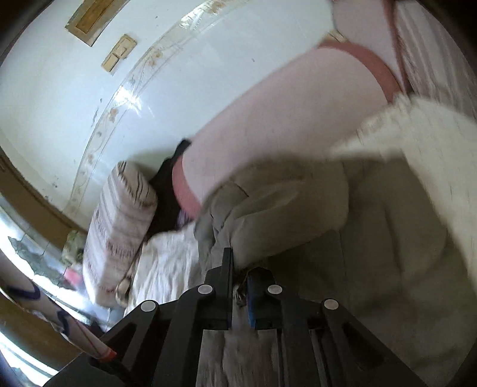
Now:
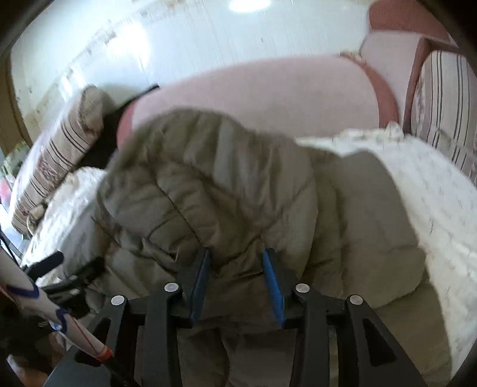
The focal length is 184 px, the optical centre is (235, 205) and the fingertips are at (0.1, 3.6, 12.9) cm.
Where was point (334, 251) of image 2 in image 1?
[388, 253]
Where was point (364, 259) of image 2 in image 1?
[407, 243]
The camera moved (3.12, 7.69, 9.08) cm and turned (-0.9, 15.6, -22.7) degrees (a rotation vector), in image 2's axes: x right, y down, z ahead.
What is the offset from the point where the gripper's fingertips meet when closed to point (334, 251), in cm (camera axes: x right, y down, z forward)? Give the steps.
Same point in image 1: (388, 253)
Lens distortion: too large to triangulate
Depth by eye ≈ 11.8 cm
Right of the camera ≈ 7.3 cm
Down from the camera ≈ 3.5 cm
From the fingertips = (right, down, depth) - fingertips = (7.3, 3.5, 11.8) - (0.1, 3.6, 12.9) = (7.2, -0.1, -1.1) cm
Would closing now pinch that exact spot? no
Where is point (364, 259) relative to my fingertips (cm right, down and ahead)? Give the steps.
Same point in image 1: (407, 243)
Lens distortion: too large to triangulate
Depth by eye ≈ 11.4 cm
Right of the camera ≈ 10.1 cm
Down from the camera ≈ 4.3 cm
From the fingertips = (right, down, depth) - fingertips = (10.1, 4.3, 11.4) - (0.1, 3.6, 12.9) = (10.0, 0.7, -1.5) cm
Would closing now pinch that exact spot? no
